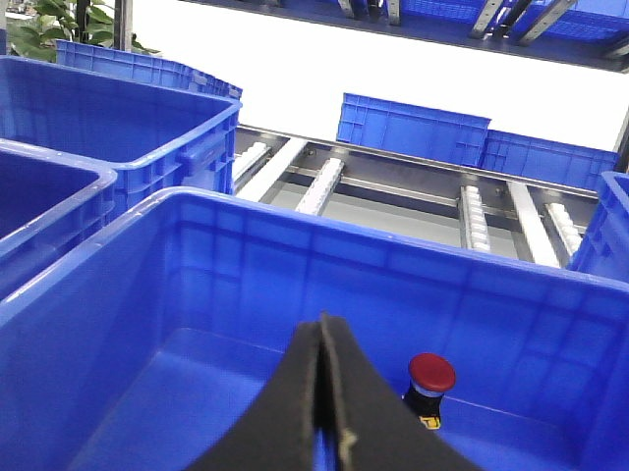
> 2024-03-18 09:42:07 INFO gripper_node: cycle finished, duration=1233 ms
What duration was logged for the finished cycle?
The logged duration was 1233 ms.
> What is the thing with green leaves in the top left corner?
It looks like a plant.
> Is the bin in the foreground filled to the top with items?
No, the bin in the foreground is nearly empty.
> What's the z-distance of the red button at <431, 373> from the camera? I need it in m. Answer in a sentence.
The depth is 0.385 m.
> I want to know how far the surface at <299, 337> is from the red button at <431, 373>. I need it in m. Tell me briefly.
About 0.311 m apart.
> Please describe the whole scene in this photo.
The view looks into a large blue plastic bin that is nearly empty, with a dark gripper reaching in from the bottom. A small object with a round dark red top and a black body sits inside the bin. More blue bins and metal racks with light-coloured rails are behind it, and some green leaves show at the top left.
